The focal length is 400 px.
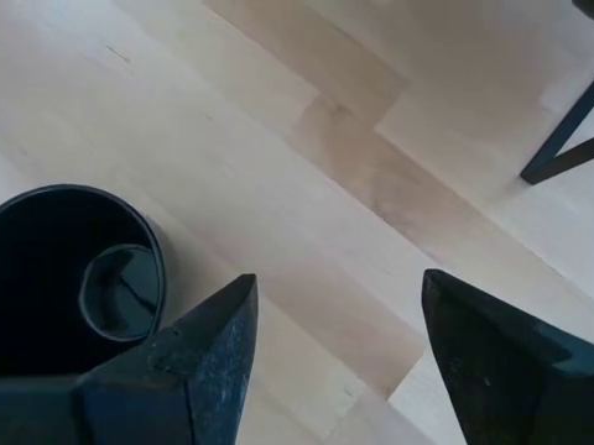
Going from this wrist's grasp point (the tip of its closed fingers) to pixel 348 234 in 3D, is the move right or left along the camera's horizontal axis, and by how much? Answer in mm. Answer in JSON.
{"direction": "right", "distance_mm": 24}

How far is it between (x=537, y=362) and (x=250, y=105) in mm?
270

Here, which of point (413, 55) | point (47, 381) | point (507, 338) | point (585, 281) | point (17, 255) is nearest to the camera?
point (47, 381)

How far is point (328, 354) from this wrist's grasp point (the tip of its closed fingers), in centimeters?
17.5

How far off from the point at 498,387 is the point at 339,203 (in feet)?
0.711

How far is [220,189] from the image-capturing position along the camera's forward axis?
290mm

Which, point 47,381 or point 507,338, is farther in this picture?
point 507,338

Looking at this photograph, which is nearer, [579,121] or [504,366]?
[504,366]

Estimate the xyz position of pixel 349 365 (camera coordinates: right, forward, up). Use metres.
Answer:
(0.035, 0.268, -0.095)

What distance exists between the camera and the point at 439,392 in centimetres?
26.2

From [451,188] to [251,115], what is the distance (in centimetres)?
15.3

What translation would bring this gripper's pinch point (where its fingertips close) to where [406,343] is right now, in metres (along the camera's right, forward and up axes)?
(0.061, 0.159, -0.062)

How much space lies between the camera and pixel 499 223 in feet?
0.909

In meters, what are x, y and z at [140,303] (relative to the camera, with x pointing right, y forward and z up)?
(-0.108, 0.278, -0.056)

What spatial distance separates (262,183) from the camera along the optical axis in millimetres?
289

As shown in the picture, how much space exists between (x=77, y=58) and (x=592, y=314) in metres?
0.416

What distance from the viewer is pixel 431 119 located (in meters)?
0.291

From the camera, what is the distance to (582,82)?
0.290m

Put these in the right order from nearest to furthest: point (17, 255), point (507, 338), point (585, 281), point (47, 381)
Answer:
point (47, 381), point (507, 338), point (17, 255), point (585, 281)

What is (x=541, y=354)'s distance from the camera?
6.3cm

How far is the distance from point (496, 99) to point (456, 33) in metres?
0.059

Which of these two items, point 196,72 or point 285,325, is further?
point 196,72

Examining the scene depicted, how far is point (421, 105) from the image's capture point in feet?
0.959

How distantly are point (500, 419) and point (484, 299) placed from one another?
24 mm

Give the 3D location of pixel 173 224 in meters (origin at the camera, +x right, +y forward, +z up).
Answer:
(-0.088, 0.287, -0.001)

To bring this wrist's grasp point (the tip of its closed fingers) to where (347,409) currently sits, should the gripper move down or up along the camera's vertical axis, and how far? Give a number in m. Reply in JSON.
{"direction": "down", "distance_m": 0.105}

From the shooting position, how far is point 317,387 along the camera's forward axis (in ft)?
0.874
